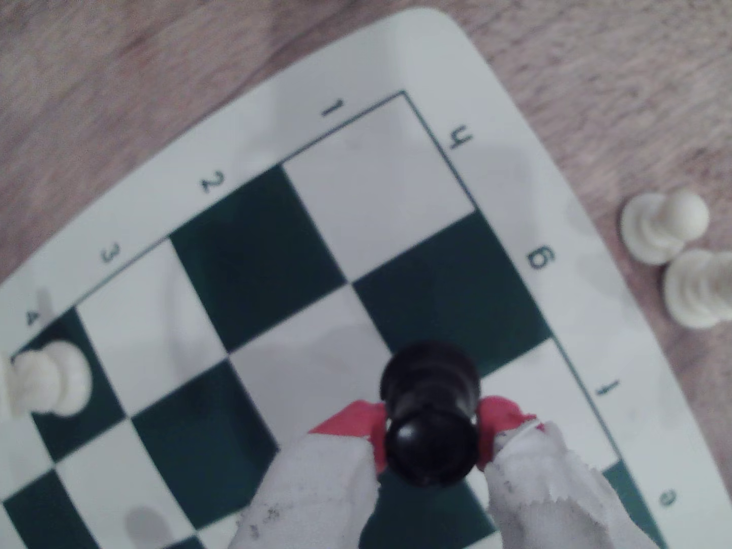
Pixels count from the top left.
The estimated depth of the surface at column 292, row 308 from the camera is 0.161 m.
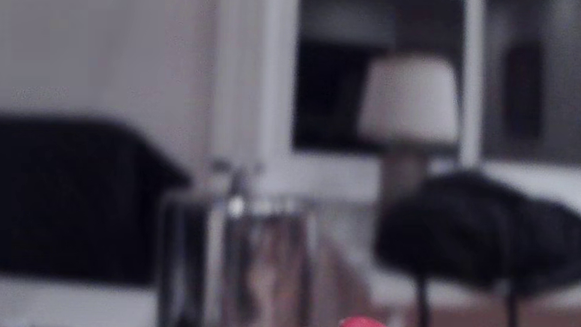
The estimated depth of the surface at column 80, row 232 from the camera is 1.231 m.
